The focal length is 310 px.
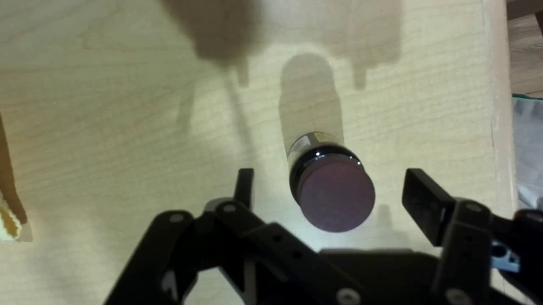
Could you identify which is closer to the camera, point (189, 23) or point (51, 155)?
point (189, 23)

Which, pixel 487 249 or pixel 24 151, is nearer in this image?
pixel 487 249

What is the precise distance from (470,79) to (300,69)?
0.130 metres

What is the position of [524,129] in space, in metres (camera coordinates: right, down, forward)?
(0.295, -0.028, 0.367)

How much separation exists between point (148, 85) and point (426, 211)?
8.36 inches

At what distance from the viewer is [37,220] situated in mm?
270

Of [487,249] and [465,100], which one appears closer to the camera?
[487,249]

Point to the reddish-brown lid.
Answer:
[337,195]

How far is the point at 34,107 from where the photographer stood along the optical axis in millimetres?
251

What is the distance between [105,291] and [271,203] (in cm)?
17.2

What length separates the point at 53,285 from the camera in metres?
0.282

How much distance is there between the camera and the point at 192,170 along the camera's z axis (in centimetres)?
25.8

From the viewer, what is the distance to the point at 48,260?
0.277 metres

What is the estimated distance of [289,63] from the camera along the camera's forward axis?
0.786 ft

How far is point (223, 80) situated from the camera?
0.797 ft

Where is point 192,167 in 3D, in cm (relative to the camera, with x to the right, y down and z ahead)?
(-6.6, 1.2, 25.7)

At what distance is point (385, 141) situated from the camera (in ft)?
0.819

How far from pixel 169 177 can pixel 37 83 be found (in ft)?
0.413
